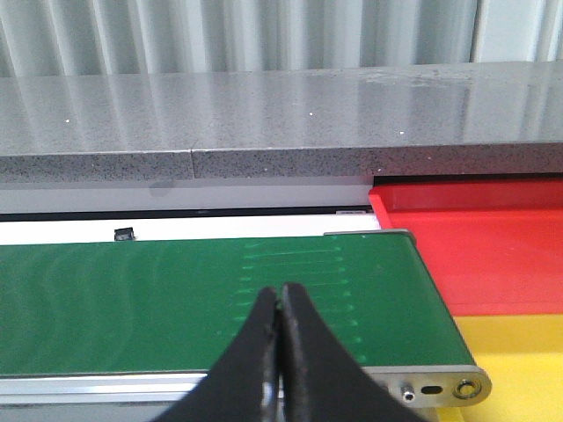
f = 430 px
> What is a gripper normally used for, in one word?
Grasping
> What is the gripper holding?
The gripper does not appear to be holding anything.
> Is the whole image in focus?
No, the scene is sharp but the dark gripper at the bottom is blurry.
> Relative to the camera, is the yellow tray @ <520, 352> farther off than the point at <434, 143>? Answer yes or no.
No.
